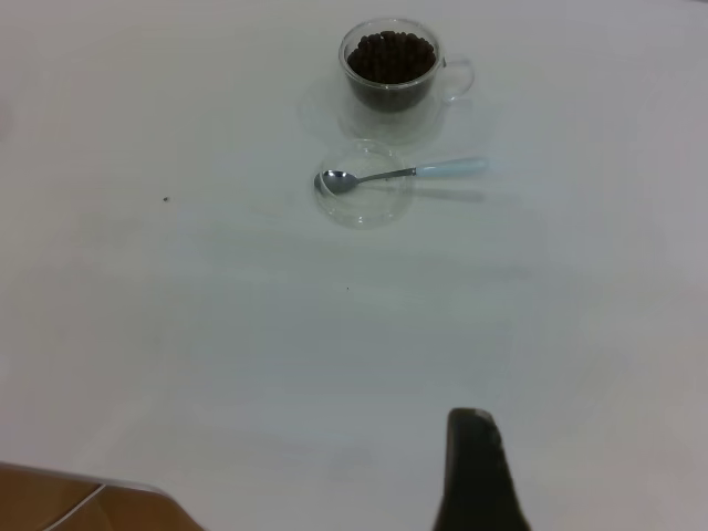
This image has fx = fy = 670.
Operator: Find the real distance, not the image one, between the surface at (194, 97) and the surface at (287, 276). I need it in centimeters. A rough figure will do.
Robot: Around 23 centimeters, point to point.
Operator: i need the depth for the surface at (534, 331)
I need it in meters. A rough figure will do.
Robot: It's about 0.51 meters away.
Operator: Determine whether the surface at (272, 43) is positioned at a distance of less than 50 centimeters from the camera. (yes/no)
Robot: no
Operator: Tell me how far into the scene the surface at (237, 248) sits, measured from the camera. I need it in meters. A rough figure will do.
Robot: 0.57 meters or so.
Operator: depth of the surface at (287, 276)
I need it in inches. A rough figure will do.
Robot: 22 inches or so.
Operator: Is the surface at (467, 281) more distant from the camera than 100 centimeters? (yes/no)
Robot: no
